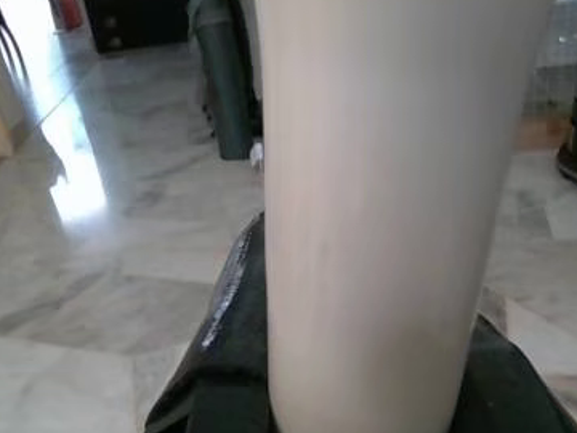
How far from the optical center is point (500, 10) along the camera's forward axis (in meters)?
0.066

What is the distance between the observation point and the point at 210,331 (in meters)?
0.078

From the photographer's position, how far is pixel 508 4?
6.6 cm

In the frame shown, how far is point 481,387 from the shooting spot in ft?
0.234

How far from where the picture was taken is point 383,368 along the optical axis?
60mm

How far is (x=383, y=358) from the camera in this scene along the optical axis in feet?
0.195

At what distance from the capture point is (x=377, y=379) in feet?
0.197

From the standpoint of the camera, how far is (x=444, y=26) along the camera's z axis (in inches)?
2.55
